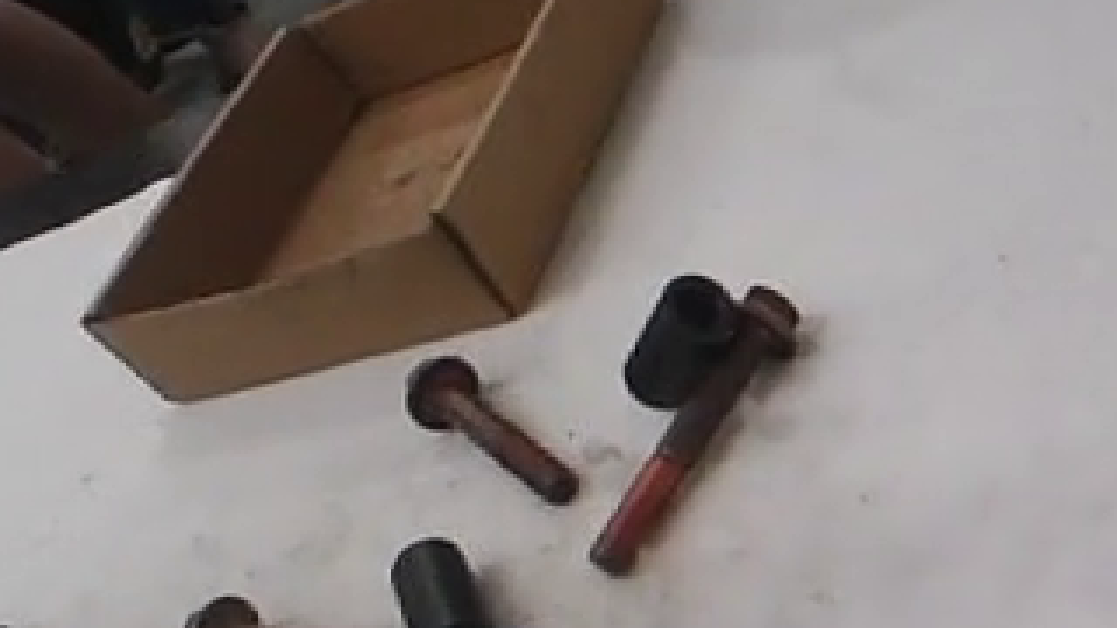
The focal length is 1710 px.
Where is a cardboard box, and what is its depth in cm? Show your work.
Pixel: (371, 204)
Edge pixels: (89, 313), (635, 65)
Size in pixels = sqrt((635 - 89)**2 + (313 - 65)**2) = 600 px
True size ~ 18.6 cm
Depth = focal length * true size / size in pixels = 1710 * 18.6 / 600 = 53.0 cm
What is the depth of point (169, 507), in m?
0.499
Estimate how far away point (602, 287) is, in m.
0.460
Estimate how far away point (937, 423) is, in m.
0.352
